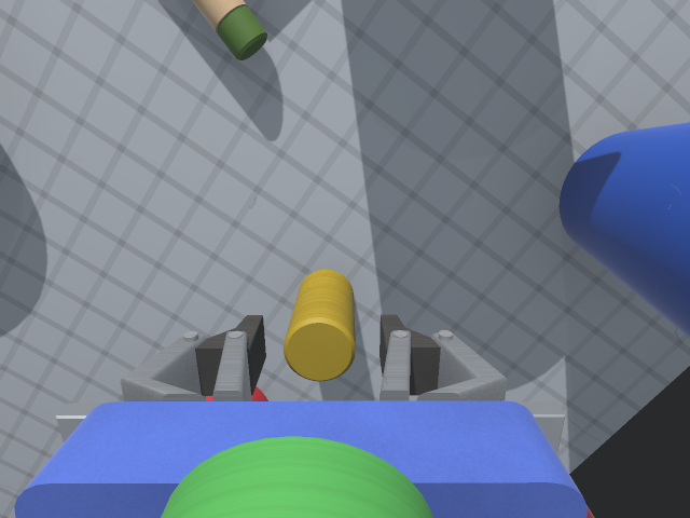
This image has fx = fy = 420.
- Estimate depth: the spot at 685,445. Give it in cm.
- 111.3 centimetres
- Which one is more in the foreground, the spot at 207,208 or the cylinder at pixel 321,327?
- the cylinder at pixel 321,327
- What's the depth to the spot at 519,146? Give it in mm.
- 172 millimetres
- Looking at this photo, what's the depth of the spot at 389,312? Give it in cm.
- 19.5 centimetres
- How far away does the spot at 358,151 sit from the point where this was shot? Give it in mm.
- 173 millimetres
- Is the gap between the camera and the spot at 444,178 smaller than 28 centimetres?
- yes
